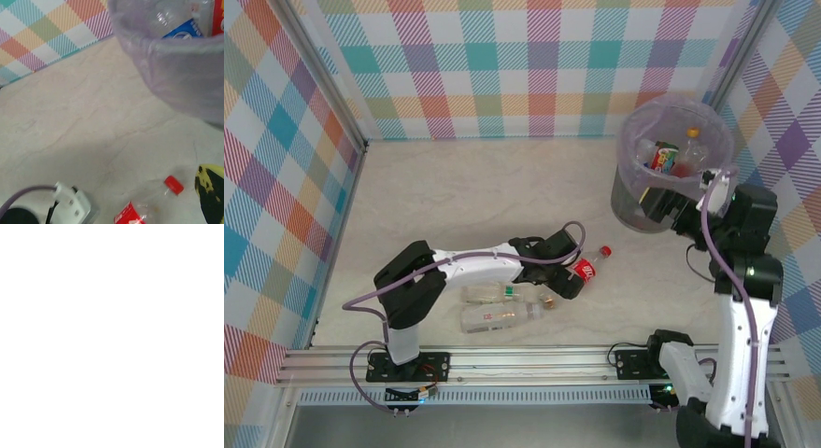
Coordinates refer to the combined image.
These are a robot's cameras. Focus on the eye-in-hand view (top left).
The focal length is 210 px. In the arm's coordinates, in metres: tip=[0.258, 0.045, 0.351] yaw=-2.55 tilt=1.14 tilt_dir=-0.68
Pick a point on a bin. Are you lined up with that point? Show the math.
Bin: at (185, 75)
Spot straight below the gripper: (210, 218)
Gap right in the picture: about 0.046 m (as if seen from straight overhead; perspective puts the point's pixel left of the landing spot)
Gap up in the picture: about 0.090 m
Picture right, in the arm's axes = (cos(yaw), sin(yaw)) = (cos(-2.55), sin(-2.55)) = (-0.830, -0.558)
Picture up, in the arm's axes = (-sin(yaw), cos(yaw)) = (0.558, -0.830)
Move = gap right * picture right + gap up * picture up = 0.046 * (-0.830, -0.558) + 0.090 * (0.558, -0.830) = (0.012, -0.100) m
Target = tip + move = (0.258, 0.045) + (0.012, -0.100) = (0.270, -0.055) m
Length of the move = sqrt(0.012^2 + (-0.100)^2) = 0.101 m
Lined up (within 0.02 m)? 0.101 >= 0.02, so no
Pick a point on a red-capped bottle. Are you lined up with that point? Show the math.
Red-capped bottle: at (148, 211)
Spot straight below the gripper: (210, 218)
Gap right in the picture: about -0.100 m
Gap up in the picture: about 0.016 m
Picture right, in the arm's axes = (cos(yaw), sin(yaw)) = (cos(-2.55), sin(-2.55)) = (-0.830, -0.558)
Picture up, in the arm's axes = (-sin(yaw), cos(yaw)) = (0.558, -0.830)
Move = gap right * picture right + gap up * picture up = -0.100 * (-0.830, -0.558) + 0.016 * (0.558, -0.830) = (0.092, 0.043) m
Target = tip + move = (0.258, 0.045) + (0.092, 0.043) = (0.350, 0.088) m
Length of the move = sqrt(0.092^2 + 0.043^2) = 0.102 m
Lined up (within 0.02 m)? 0.102 >= 0.02, so no
